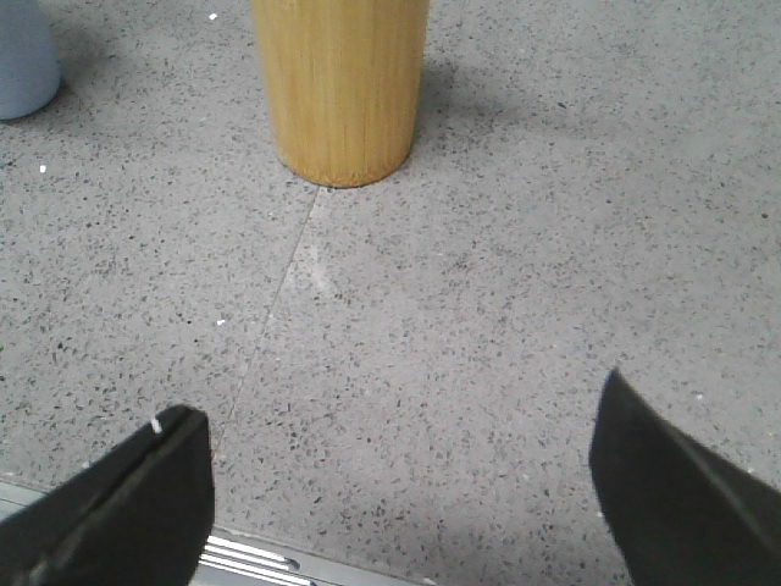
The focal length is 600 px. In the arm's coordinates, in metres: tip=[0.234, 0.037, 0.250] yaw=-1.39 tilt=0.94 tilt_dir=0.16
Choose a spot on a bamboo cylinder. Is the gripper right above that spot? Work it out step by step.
Bamboo cylinder: pixel (343, 60)
Where the gripper would land: (396, 560)
Gap right in the picture ≈ -0.020 m
Gap up in the picture ≈ 0.181 m
Picture right, in the arm's axes = (cos(yaw), sin(yaw)) = (cos(-1.39), sin(-1.39)) = (0.180, -0.984)
Picture up, in the arm's axes = (-sin(yaw), cos(yaw)) = (0.984, 0.180)
Move = gap right × picture right + gap up × picture up = -0.020 × (0.180, -0.984) + 0.181 × (0.984, 0.180) = (0.175, 0.052) m
New position = tip + move = (0.234, 0.037) + (0.175, 0.052) = (0.409, 0.089) m
Length of the move = √(0.175² + 0.052²) = 0.183 m
Lined up (within 0.02 m)? 0.183 ≥ 0.02, so no
